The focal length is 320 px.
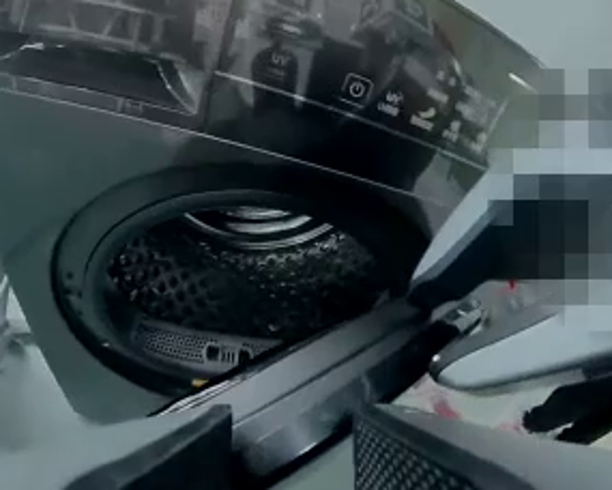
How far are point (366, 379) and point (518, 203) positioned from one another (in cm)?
10.4

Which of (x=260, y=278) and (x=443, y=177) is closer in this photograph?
(x=443, y=177)

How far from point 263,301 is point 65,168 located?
1.032 feet

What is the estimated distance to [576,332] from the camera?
89mm

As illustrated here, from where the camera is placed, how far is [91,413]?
576mm

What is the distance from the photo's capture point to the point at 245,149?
215 mm

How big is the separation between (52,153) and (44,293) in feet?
0.667

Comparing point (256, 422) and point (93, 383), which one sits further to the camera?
point (93, 383)

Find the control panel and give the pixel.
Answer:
(241, 31)

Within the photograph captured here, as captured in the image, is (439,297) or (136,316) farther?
(136,316)

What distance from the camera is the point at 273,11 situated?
0.161m

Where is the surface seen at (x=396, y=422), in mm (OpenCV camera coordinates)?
(25, 48, 81)

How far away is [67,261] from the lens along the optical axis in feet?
0.929

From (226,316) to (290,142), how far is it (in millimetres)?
331

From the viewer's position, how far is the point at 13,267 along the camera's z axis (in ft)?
0.916

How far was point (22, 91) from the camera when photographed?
0.544 feet

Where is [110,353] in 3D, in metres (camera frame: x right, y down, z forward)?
(-0.279, 0.156, 0.405)

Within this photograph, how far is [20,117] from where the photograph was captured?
17.8cm
